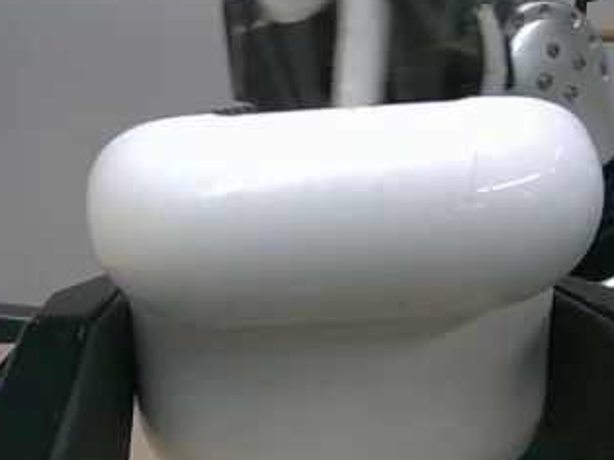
The estimated depth of pixel (x=233, y=459) from the camera is 3.5 inches.
Judging by eye, pixel (x=321, y=245) is 2.9 inches from the camera.
The range from the camera to pixel (x=331, y=231) is 2.9 inches.
The range from the camera to pixel (x=180, y=439) is 3.5 inches.
From the lens, pixel (x=587, y=398) is about 3.3 inches away.
Relative to the camera, pixel (x=176, y=145) sits at a depth of 3.1 inches.
Along the camera's viewing axis, pixel (x=513, y=233) is 2.9 inches out.
